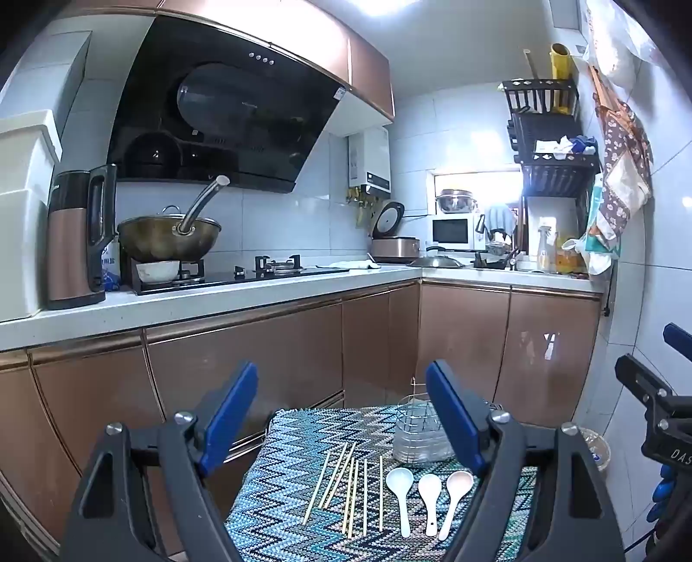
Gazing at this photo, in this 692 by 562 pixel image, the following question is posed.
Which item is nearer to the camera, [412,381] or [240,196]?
[240,196]

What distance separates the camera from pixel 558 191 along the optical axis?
108.0 centimetres

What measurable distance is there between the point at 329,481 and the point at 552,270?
155.2cm

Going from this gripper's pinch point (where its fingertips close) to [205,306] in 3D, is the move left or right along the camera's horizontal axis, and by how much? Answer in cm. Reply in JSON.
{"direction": "left", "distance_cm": 26.9}

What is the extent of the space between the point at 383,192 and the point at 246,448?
1.68 m

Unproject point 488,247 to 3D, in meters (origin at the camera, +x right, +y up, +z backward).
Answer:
(0.900, 0.264, -1.445)

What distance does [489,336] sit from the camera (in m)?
1.06

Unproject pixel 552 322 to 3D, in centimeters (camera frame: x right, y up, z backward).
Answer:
(89.8, -13.4, -86.7)

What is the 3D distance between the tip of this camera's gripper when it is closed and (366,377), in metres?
0.88

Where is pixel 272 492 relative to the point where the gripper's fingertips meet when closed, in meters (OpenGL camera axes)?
(-0.127, -0.330, -0.234)

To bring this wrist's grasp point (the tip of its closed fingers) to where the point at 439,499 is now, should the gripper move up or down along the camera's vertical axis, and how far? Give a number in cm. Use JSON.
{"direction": "down", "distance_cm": 32.9}

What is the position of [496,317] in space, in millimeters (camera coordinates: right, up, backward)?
(684, -119, -1038)

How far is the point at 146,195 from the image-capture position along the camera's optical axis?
75.6 centimetres

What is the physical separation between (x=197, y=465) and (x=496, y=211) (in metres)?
1.57

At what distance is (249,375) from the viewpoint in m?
0.12

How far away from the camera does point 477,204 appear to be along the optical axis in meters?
1.58

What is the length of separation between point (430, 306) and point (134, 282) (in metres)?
1.21

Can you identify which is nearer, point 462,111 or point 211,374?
point 211,374

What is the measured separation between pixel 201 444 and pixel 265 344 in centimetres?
55.1

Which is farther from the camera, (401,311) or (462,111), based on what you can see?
(462,111)

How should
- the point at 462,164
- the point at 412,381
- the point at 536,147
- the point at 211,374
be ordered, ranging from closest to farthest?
1. the point at 211,374
2. the point at 536,147
3. the point at 412,381
4. the point at 462,164

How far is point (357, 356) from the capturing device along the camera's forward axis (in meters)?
0.90

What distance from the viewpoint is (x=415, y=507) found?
1.062 ft

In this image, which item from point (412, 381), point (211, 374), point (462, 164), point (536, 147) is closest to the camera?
point (211, 374)

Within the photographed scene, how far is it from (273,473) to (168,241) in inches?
22.55

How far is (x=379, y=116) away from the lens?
1.23 meters

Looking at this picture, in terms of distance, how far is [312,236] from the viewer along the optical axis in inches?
57.48
